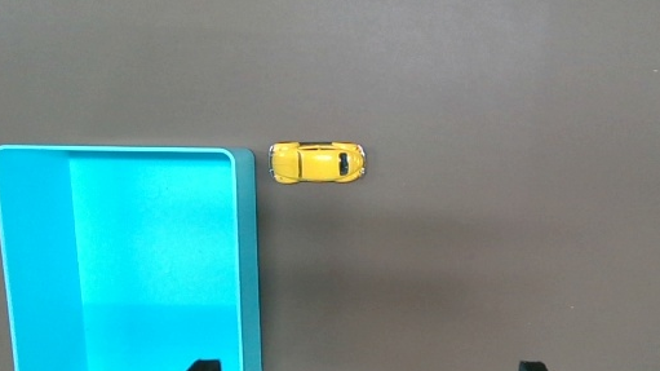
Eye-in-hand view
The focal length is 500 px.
[request] If the turquoise bin located at 129,242 were pushed directly toward the centre of the photo, which way would it move in the image, right or left?
[reply] right
[request] If something struck the turquoise bin located at 129,242 on its right as seen in the photo, would the turquoise bin located at 129,242 move toward the edge or the middle of the frame?
[reply] the edge
